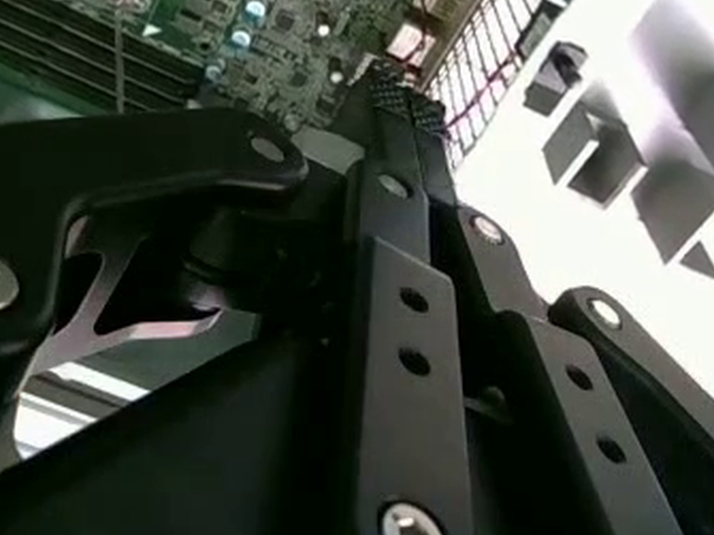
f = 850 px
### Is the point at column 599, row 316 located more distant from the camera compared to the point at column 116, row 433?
Yes

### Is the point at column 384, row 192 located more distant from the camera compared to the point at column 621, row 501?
Yes

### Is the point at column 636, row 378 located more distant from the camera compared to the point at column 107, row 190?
Yes

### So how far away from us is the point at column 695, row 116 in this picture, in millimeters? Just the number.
388

